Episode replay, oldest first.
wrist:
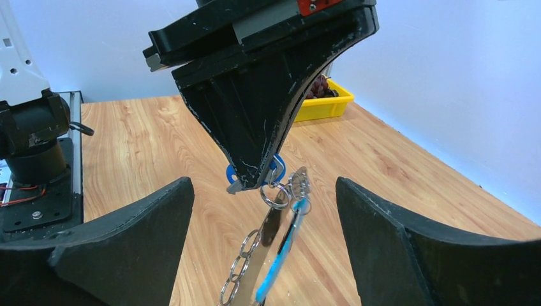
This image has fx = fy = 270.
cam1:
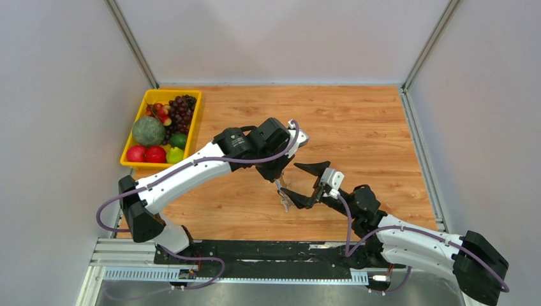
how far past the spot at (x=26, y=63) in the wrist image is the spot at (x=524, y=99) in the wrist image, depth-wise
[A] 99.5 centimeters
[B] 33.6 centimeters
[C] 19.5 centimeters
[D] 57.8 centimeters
C
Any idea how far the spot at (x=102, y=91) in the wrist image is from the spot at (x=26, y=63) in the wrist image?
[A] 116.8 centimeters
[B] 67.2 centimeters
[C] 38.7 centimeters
C
